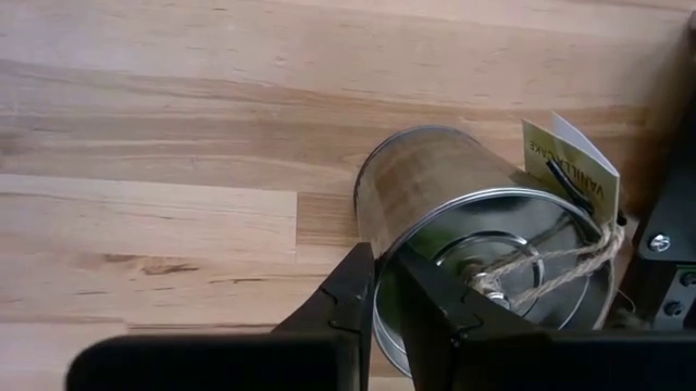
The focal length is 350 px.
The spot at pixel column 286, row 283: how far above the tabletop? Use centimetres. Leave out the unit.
0.0
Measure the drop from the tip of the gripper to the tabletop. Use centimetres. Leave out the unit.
6.8
